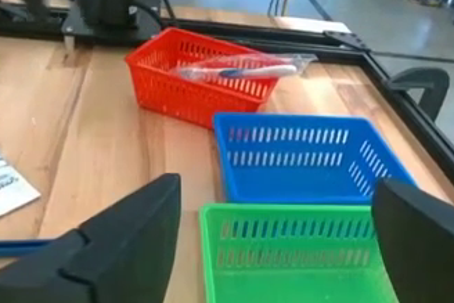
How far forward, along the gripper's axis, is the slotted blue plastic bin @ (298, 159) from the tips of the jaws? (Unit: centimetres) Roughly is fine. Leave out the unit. 30
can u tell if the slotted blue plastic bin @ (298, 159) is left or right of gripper right
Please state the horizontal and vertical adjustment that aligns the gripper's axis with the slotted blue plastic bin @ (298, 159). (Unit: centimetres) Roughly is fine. 4 right and 14 down
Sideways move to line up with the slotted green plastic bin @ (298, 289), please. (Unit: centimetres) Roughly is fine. 3 right
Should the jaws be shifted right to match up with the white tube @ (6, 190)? No
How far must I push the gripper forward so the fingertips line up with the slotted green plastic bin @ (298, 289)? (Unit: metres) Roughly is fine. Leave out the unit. 0.16
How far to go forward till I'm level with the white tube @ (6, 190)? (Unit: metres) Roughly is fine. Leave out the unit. 0.21
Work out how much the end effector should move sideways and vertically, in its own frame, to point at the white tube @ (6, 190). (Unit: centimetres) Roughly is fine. 20 left and 12 down
